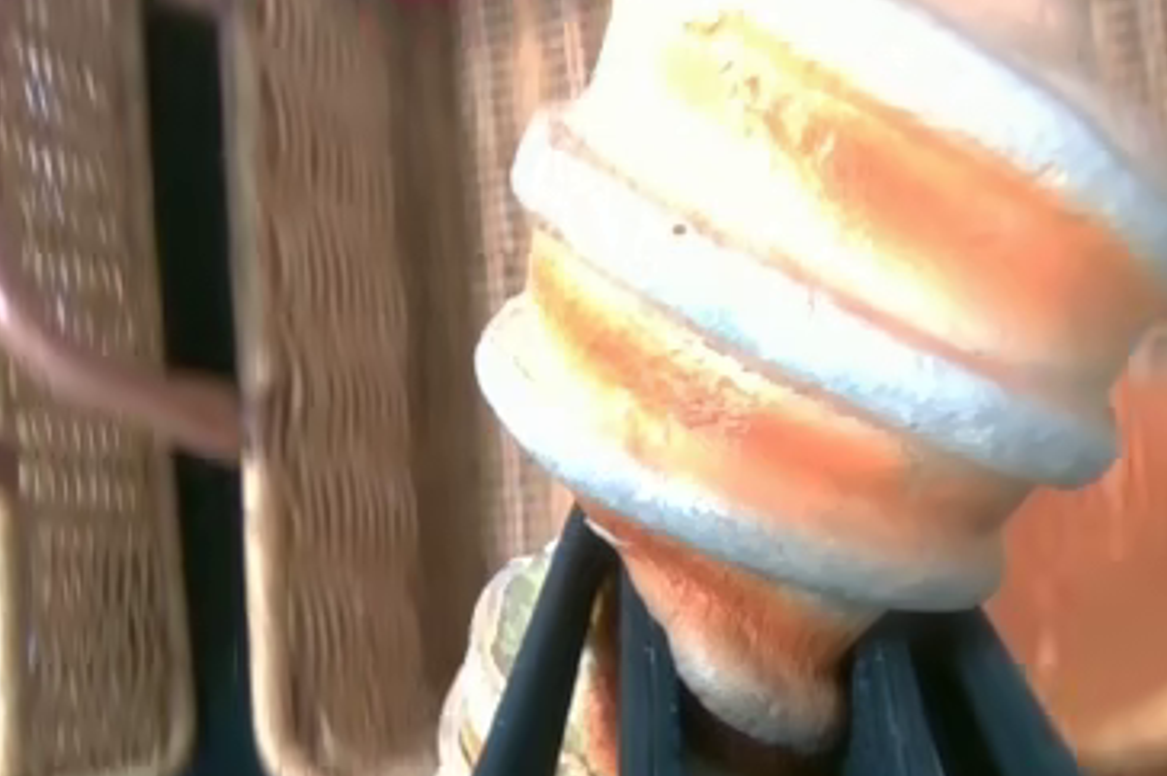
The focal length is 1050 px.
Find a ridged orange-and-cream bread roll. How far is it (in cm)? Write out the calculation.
Position in the image: (870, 245)
Edge pixels: (551, 470), (1099, 84)
Size in pixels = sqrt((1099 - 551)^2 + (470 - 84)^2) = 670 px
True size ≈ 5.2 cm
Distance from the camera = focal length * true size / size in pixels = 1050 * 5.2 / 670 = 8.1 cm
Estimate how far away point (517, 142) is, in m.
0.295
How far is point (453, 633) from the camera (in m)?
0.292
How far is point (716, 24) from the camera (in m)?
0.077
